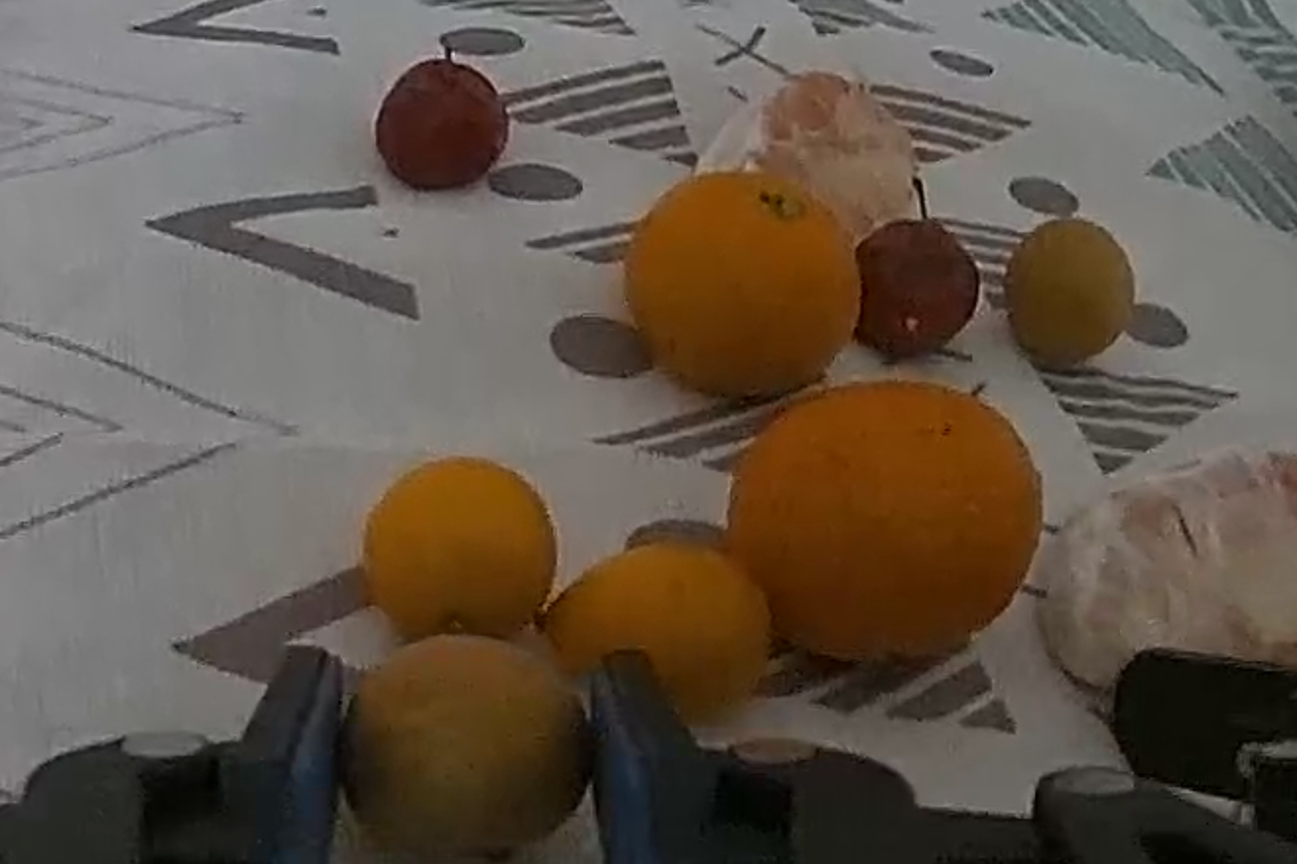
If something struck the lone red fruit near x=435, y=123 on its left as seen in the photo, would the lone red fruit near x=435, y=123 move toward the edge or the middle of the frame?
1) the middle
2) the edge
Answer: 1
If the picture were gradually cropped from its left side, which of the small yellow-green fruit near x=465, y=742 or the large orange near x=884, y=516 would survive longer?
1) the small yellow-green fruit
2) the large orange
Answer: 2
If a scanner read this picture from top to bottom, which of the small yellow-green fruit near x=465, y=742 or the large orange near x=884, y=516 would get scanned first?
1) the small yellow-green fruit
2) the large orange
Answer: 2
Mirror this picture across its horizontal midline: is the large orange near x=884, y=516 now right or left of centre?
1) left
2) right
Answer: 2
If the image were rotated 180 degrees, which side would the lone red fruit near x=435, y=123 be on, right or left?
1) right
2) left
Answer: 1
